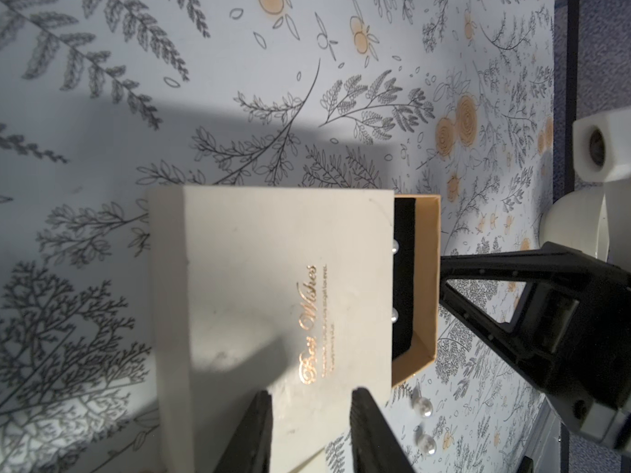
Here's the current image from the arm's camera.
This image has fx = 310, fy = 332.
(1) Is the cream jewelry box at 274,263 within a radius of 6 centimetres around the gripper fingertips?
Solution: yes
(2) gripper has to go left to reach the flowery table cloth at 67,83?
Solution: yes
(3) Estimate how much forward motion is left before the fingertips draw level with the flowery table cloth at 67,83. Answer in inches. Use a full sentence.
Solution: To be level with the flowery table cloth at 67,83, the gripper must still advance 1.4 inches.
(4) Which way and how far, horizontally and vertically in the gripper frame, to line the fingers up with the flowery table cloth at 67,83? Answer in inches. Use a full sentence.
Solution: The alignment correction needed for the flowery table cloth at 67,83 in the end effector's frame is 2.7 inches left and 3.3 inches up.
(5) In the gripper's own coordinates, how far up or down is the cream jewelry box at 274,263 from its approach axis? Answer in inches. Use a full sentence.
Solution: The up/down move of the end effector in its own frame that lines it up with the cream jewelry box at 274,263 is 1.4 inches up.
